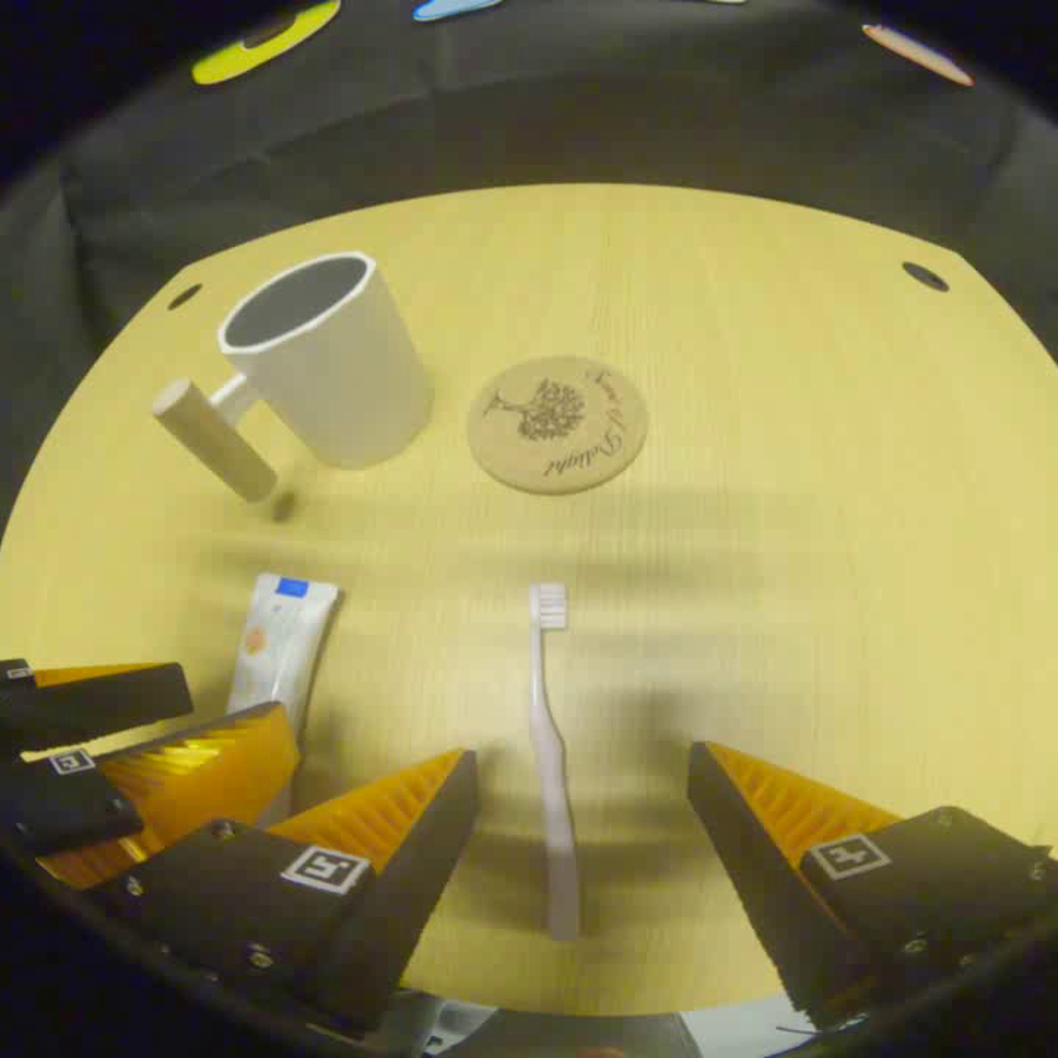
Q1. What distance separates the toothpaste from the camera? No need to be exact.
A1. approx. 21 centimeters

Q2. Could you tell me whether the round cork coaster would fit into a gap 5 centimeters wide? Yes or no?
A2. no

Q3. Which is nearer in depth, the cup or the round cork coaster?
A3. the cup

